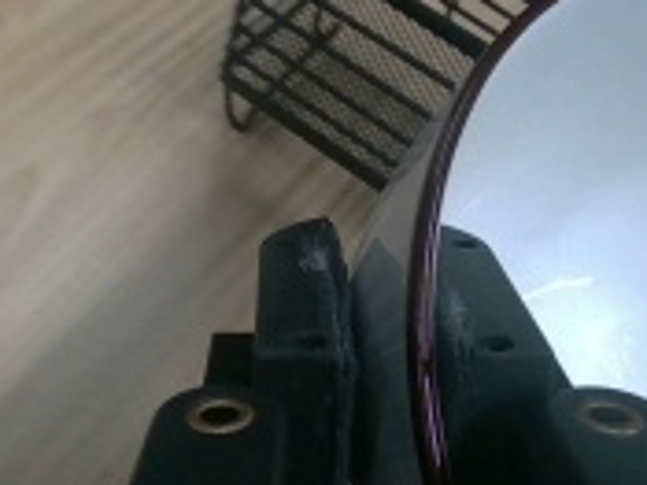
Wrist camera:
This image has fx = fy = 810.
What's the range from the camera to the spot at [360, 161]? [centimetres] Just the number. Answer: 25.4
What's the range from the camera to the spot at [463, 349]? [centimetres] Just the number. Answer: 8.0
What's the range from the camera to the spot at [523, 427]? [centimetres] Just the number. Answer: 7.6
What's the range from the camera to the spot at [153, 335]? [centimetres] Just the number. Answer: 23.7
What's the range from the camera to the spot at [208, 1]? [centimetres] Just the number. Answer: 32.0
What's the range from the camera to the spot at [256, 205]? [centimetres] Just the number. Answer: 27.2
